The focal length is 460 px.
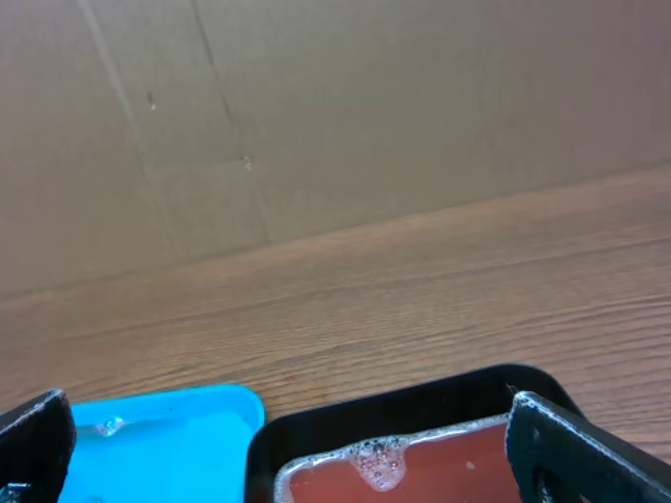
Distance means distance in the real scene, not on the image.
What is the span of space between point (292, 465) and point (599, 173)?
0.518m

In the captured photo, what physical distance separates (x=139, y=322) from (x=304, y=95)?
0.351 metres

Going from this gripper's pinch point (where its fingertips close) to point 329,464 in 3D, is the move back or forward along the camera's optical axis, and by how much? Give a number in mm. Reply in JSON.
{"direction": "forward", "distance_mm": 200}

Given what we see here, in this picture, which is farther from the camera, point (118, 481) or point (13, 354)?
point (13, 354)

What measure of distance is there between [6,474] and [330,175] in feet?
1.853

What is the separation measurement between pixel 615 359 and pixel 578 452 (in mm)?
299

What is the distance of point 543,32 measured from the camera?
0.528 m

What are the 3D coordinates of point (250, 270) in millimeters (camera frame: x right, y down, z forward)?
(-113, 25, 596)

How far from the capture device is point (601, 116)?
56.4 centimetres

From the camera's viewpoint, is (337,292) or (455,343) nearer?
(455,343)

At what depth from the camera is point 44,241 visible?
68.6 centimetres

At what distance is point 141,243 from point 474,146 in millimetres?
496

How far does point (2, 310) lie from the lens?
68.6 centimetres

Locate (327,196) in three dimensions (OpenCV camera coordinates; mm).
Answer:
(-12, -76, 627)

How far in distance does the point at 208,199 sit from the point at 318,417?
42.8 centimetres

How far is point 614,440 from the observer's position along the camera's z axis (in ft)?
0.245

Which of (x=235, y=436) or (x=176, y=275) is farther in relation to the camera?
(x=176, y=275)

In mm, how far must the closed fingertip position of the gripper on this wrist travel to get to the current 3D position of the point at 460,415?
231

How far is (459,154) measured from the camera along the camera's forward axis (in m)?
0.592

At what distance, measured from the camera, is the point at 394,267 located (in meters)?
0.516

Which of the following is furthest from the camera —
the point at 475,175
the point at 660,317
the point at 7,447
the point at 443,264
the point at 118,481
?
the point at 475,175

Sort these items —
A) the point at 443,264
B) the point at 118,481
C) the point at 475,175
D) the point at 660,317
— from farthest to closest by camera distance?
the point at 475,175
the point at 443,264
the point at 660,317
the point at 118,481

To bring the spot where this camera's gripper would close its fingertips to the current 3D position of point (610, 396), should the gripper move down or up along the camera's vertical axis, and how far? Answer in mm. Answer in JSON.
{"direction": "down", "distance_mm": 57}

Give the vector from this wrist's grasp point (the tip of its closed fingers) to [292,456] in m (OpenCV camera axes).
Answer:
(-0.018, 0.100, 0.201)

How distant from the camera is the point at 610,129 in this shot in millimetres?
570

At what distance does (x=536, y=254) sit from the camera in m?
0.470

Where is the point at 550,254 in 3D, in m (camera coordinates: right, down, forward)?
(0.207, 0.003, 0.464)
